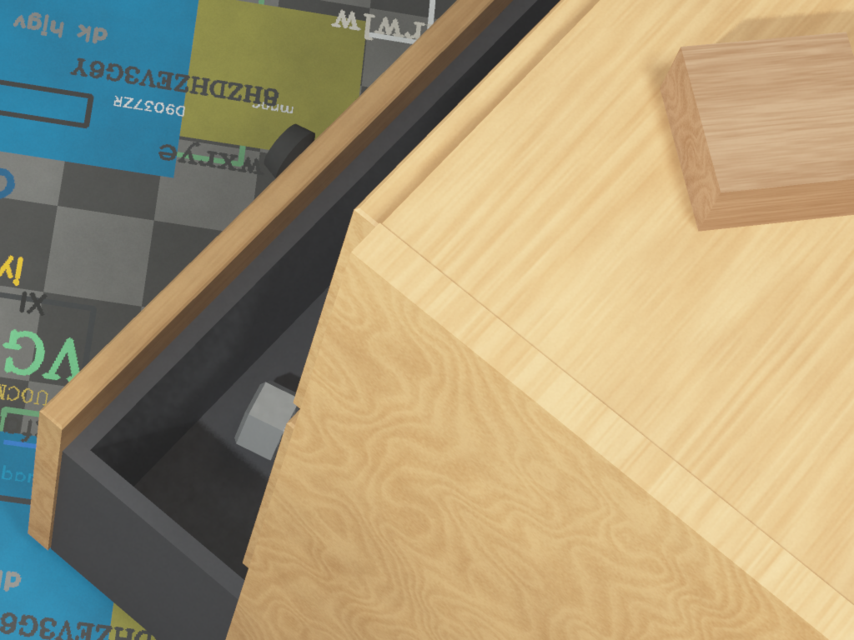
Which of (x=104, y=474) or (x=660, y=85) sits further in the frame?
(x=104, y=474)

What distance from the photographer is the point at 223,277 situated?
108.4cm

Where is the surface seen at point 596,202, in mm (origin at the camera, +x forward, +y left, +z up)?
(736, -48, 34)

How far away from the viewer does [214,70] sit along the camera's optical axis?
4.247ft

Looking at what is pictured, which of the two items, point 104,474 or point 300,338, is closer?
point 104,474

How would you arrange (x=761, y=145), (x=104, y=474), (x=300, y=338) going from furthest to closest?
(x=300, y=338) > (x=104, y=474) > (x=761, y=145)

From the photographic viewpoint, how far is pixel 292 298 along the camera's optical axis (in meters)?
1.187

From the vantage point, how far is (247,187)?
4.165ft

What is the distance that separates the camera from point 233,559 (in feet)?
3.836

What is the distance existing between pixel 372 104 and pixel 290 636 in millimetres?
264

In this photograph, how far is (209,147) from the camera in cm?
127.6

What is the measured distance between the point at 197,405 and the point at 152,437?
3.9cm

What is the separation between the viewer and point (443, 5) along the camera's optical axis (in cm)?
133.5

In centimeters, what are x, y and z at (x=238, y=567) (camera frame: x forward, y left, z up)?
(116.8, 8.5, -11.2)

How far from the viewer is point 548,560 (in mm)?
771

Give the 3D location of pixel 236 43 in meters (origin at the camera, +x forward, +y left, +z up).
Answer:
(1.303, 0.096, 0.140)

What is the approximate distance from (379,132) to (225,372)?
0.132 meters

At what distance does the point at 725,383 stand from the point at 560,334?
0.048 m

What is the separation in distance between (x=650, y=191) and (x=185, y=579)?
1.292ft

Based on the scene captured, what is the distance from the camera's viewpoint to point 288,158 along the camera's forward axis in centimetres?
117.2

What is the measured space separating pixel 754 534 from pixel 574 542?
6.9 centimetres

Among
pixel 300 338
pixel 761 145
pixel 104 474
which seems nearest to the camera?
pixel 761 145
